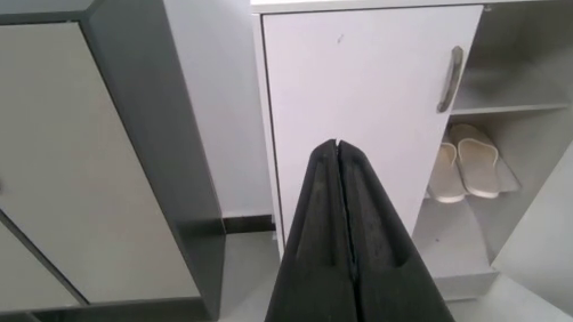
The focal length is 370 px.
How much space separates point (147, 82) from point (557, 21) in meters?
0.692

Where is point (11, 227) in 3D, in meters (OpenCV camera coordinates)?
(-0.455, 0.111, 0.651)

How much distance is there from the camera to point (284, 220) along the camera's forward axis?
2.134 ft

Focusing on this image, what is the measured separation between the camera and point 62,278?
2.544 ft

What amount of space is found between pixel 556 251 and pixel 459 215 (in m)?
0.277

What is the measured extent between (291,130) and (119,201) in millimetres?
303

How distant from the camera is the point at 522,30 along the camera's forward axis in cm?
74.3

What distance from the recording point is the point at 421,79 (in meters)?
0.467

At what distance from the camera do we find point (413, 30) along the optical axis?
0.417 metres

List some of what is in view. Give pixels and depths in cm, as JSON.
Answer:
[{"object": "shelf", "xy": [508, 103], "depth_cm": 62.3}, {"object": "floor", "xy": [242, 266], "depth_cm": 110.0}]

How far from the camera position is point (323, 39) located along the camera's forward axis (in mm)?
417

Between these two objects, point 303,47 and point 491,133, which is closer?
point 303,47

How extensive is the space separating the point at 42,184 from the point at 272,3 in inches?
17.22

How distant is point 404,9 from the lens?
1.307 ft

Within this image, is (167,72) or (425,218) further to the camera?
(425,218)

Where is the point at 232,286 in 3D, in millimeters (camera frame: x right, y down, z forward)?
(-150, 351, 1062)

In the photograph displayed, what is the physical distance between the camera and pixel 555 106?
617mm

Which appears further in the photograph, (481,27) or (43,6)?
(481,27)
